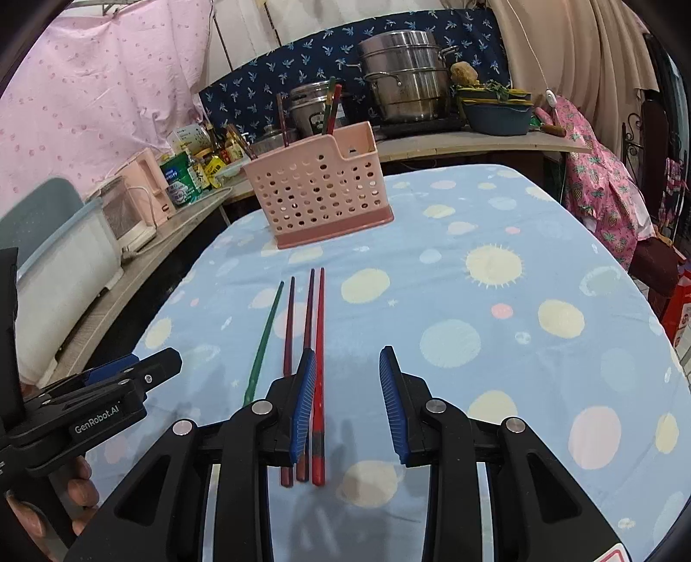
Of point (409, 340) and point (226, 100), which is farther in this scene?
point (226, 100)

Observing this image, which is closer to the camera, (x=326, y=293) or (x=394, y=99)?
(x=326, y=293)

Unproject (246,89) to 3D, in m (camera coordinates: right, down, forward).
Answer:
(-0.474, -0.946, 0.933)

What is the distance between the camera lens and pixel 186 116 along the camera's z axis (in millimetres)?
911

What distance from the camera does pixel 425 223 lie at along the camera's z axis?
34.2 centimetres

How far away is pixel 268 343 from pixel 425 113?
31.39 inches

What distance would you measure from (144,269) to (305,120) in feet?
2.401

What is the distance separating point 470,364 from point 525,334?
0.055 meters

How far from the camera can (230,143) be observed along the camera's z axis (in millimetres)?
960

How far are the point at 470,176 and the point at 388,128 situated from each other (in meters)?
0.406

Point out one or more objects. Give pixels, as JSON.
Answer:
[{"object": "bright red chopstick", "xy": [320, 346]}]

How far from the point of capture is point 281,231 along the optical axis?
392 millimetres

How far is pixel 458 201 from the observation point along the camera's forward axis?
0.371 m

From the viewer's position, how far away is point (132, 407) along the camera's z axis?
8.8cm

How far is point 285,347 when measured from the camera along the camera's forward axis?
24.3 cm

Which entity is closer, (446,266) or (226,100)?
(446,266)

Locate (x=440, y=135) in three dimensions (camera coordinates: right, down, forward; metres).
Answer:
(0.276, -0.457, 0.663)

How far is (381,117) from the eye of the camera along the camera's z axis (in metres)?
0.767
